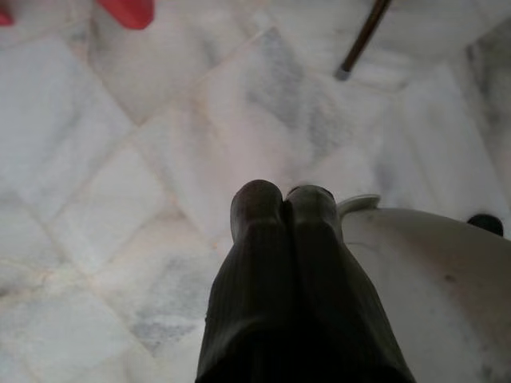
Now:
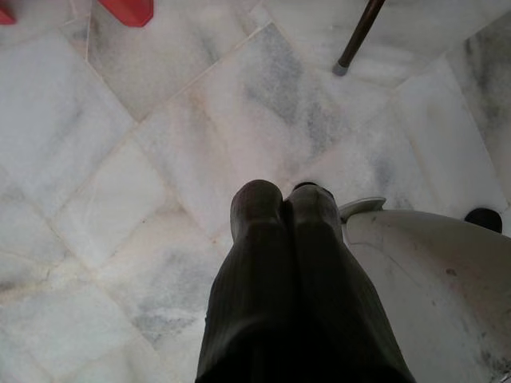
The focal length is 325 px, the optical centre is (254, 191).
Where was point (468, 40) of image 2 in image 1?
[470, 46]
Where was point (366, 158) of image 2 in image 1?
[368, 163]
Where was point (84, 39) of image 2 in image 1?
[83, 41]
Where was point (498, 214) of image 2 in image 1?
[500, 220]
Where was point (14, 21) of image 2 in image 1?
[12, 23]
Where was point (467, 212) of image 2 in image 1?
[468, 218]
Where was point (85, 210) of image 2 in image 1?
[83, 215]
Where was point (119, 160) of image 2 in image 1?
[118, 164]
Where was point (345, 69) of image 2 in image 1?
[347, 73]
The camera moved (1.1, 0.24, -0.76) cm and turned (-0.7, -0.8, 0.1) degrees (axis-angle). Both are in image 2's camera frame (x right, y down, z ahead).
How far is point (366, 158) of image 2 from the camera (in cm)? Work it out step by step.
In image 1: (368, 163)
Lens distortion: small
Corrected for the turn = (368, 163) rotated by (0.7, 0.8, -0.1) degrees = (373, 159)
Shift in x = 373 - 366 = 7 px, too small to triangulate
Estimated depth ≈ 62.9 cm
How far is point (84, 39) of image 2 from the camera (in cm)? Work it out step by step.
In image 1: (83, 41)
Lens distortion: small
Corrected for the turn = (83, 41) rotated by (0.7, 0.8, -0.1) degrees = (88, 38)
Shift in x = 88 - 84 = 4 px, too small to triangulate
Estimated depth ≈ 66.4 cm
